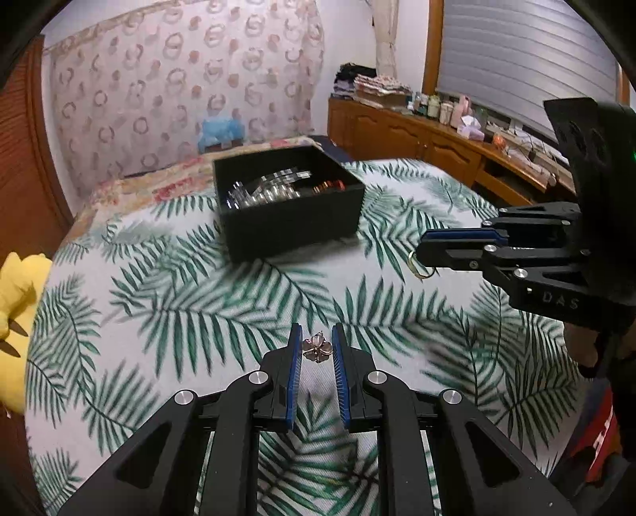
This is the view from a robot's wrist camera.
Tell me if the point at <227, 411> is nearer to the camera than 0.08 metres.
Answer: Yes.
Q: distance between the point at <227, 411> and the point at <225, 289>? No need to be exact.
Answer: 0.14 metres.
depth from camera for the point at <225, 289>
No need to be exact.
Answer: 0.19 metres.
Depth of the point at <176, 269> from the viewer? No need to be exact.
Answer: 0.20 metres.
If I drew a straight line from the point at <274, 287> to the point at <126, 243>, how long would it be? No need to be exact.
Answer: 0.20 metres.
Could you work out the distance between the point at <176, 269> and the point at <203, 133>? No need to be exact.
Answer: 1.92 metres.
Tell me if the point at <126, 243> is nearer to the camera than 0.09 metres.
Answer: No.
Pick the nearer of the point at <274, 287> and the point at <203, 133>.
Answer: The point at <274, 287>.
